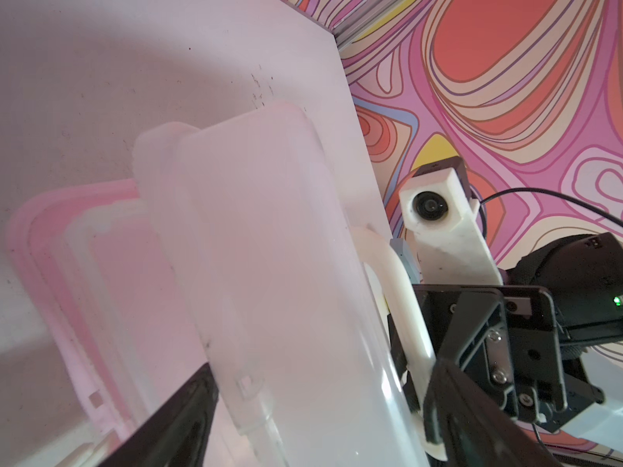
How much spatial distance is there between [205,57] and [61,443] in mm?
339

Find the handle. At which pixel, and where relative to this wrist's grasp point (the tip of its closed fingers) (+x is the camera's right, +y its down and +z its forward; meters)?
(396,290), offset (0.036, -0.025, 0.025)

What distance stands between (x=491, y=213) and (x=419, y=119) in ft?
0.821

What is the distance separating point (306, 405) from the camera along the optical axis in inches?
3.69

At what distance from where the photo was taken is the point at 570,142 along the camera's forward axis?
43.8cm

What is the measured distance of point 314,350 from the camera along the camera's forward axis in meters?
0.093

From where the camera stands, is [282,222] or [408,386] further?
[408,386]

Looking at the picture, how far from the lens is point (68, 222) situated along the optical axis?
0.189m

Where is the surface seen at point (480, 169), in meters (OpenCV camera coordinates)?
(0.357, -0.127, 0.529)

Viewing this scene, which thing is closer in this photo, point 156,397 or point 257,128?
point 257,128

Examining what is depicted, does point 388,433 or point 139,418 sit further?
point 139,418

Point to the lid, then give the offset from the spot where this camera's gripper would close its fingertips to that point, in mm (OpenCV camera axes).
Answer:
(271, 262), offset (-17, -40, -5)

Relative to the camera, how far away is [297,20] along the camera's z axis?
1.565 feet

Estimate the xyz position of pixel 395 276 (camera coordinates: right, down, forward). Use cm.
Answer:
(3.9, 1.9, 11.9)

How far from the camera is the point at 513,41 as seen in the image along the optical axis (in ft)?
1.492

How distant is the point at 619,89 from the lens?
0.391 metres

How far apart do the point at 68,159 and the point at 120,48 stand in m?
0.112

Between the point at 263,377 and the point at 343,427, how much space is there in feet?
0.114

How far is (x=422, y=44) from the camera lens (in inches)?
21.47
